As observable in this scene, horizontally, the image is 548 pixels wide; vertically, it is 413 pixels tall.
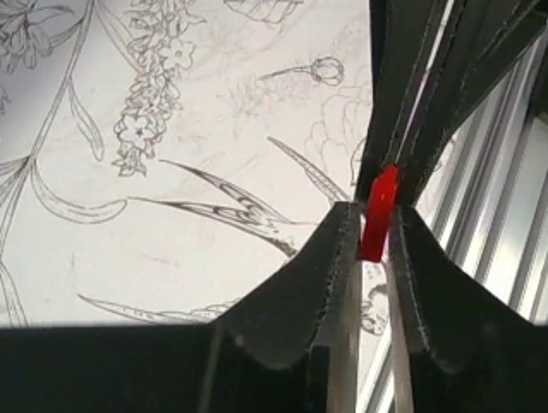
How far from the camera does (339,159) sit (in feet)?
1.33

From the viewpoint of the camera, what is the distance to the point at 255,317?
0.09 metres

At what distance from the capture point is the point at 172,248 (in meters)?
0.37

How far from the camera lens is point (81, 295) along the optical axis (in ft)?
1.15

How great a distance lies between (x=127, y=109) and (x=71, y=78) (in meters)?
0.03

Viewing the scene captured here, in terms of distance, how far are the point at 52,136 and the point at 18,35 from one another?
5.8 centimetres

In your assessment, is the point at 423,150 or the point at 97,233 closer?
the point at 423,150

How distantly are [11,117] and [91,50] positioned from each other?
5.5cm

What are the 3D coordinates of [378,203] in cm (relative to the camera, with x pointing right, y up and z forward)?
(2.3, 0.1, 14.7)

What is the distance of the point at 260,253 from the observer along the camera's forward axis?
381mm

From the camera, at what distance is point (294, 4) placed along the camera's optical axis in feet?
1.38

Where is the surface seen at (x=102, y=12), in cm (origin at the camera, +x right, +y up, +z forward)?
(-9.4, 10.8, 38.2)

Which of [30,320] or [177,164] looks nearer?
[30,320]

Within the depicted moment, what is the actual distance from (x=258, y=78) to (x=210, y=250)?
106mm

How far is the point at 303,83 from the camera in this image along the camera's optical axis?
1.345ft

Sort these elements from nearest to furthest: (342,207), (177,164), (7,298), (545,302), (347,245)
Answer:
1. (347,245)
2. (342,207)
3. (7,298)
4. (177,164)
5. (545,302)

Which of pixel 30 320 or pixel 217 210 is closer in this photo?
pixel 30 320

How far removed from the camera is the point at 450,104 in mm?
142

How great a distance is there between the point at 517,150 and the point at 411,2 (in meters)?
0.34

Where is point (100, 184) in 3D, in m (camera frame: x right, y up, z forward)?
(-0.087, 0.012, 0.364)

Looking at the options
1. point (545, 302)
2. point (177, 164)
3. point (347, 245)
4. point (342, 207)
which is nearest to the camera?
point (347, 245)

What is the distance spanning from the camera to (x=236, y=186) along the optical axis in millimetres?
384

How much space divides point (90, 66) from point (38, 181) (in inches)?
2.66
